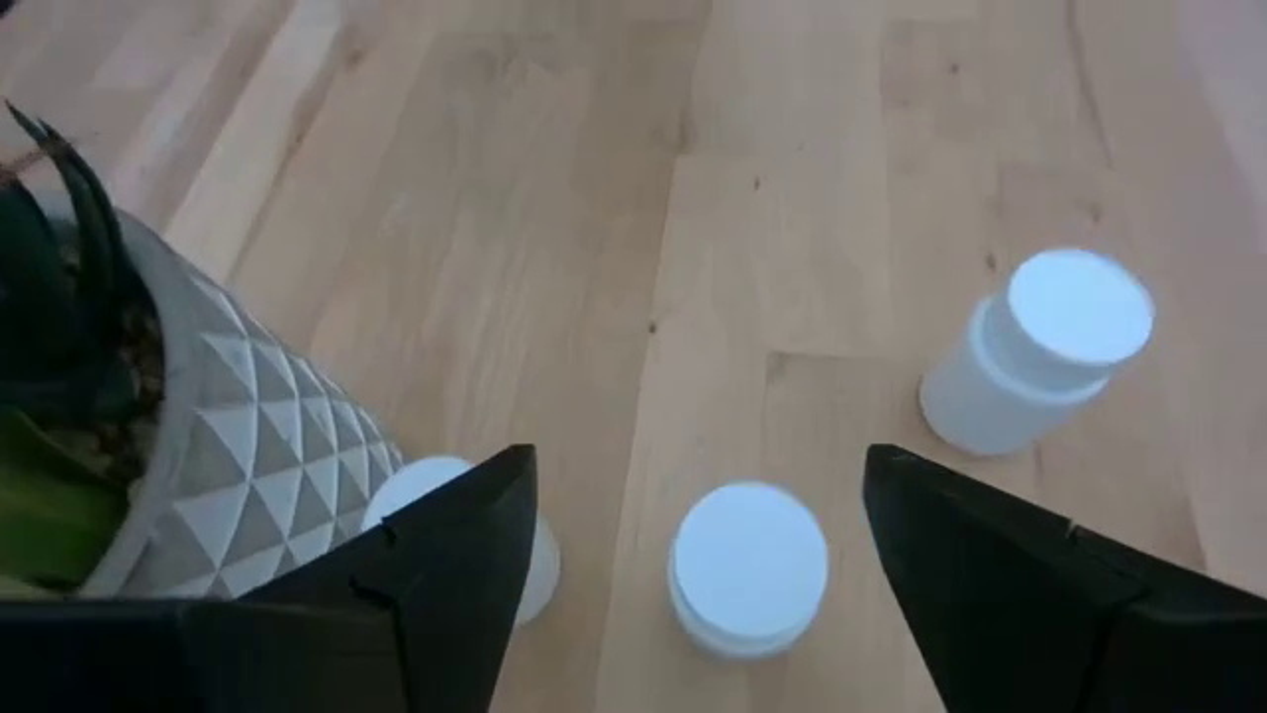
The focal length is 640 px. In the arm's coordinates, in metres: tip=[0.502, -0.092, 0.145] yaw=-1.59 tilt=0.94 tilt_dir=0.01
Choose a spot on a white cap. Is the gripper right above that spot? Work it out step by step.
White cap: pixel (749, 545)
Spot straight below the gripper: (688, 567)
Offset right in the image ~ 0.015 m
Offset up in the image ~ 0.004 m
Image right, in the arm's axes = (cos(yaw), sin(yaw)) = (cos(-1.59), sin(-1.59)) = (-0.019, -1.000)
Image up, in the arm's axes = (-sin(yaw), cos(yaw)) = (1.000, -0.019)
Move = offset right * image right + offset up * image up = 0.015 * (-0.019, -1.000) + 0.004 * (1.000, -0.019) = (0.004, -0.015) m
Target = tip + move = (0.502, -0.092) + (0.004, -0.015) = (0.506, -0.107) m
Length of the move = sqrt(0.004**2 + (-0.015)**2) = 0.016 m
Lined up (within 0.02 m)? 0.016 < 0.02, so yes
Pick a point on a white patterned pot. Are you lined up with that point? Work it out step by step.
White patterned pot: pixel (274, 456)
Spot straight below the gripper: (688, 567)
Offset right in the image ~ -0.095 m
Offset up in the image ~ 0.018 m
Image right, in the arm's axes = (cos(yaw), sin(yaw)) = (cos(-1.59), sin(-1.59)) = (-0.019, -1.000)
Image up, in the arm's axes = (-sin(yaw), cos(yaw)) = (1.000, -0.019)
Move = offset right * image right + offset up * image up = -0.095 * (-0.019, -1.000) + 0.018 * (1.000, -0.019) = (0.020, 0.095) m
Target = tip + move = (0.502, -0.092) + (0.020, 0.095) = (0.522, 0.003) m
Length of the move = sqrt(0.020**2 + 0.095**2) = 0.097 m
Lined up (within 0.02 m)? 0.097 >= 0.02, so no
